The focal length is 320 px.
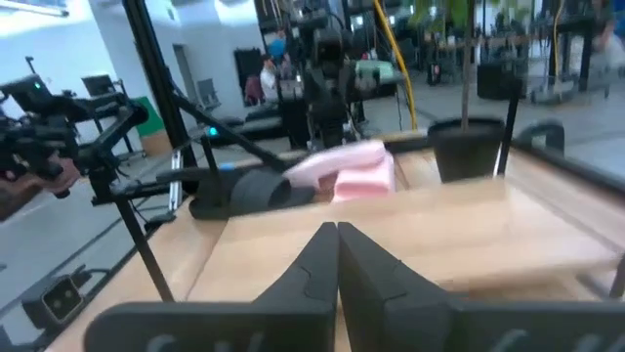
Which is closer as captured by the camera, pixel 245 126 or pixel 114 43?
pixel 245 126

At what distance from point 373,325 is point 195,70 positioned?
4.96 metres

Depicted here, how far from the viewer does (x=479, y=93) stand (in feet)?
15.64

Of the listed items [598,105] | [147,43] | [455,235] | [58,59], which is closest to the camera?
[455,235]

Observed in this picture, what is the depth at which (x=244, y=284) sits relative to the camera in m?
0.33

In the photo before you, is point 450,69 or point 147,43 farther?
point 450,69

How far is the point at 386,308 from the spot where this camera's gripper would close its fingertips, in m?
0.05

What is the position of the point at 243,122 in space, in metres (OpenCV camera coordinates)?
(-0.254, -0.214, 1.207)

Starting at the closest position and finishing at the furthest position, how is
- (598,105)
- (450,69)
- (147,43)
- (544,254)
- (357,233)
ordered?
(357,233) < (544,254) < (147,43) < (598,105) < (450,69)

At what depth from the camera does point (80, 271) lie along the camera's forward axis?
43.7 centimetres

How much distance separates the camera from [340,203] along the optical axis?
1.504 feet

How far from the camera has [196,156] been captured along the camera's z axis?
0.84 meters

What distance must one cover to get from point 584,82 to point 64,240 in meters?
5.84

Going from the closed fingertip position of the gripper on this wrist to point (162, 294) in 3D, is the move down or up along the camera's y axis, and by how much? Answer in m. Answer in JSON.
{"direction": "down", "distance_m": 0.083}

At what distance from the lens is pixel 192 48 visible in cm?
437.7

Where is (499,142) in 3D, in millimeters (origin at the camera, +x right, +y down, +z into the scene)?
(297, -58, 496)

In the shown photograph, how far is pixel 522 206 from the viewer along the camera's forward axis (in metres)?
0.36

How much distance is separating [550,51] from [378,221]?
4.75 m

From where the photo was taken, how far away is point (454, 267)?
29.1 cm

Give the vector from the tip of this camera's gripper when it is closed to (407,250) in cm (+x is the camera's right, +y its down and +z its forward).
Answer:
(9.0, 5.5, 21.8)

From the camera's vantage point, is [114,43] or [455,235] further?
[114,43]

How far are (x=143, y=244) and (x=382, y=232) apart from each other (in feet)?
0.81

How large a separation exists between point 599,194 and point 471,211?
0.22m

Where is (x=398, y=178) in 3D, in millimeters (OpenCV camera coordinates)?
(173, -2, 623)

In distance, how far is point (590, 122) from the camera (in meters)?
3.03

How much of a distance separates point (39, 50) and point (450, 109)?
5.32 meters

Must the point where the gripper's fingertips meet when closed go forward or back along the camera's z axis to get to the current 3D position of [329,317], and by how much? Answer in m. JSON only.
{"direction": "back", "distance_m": 0.073}
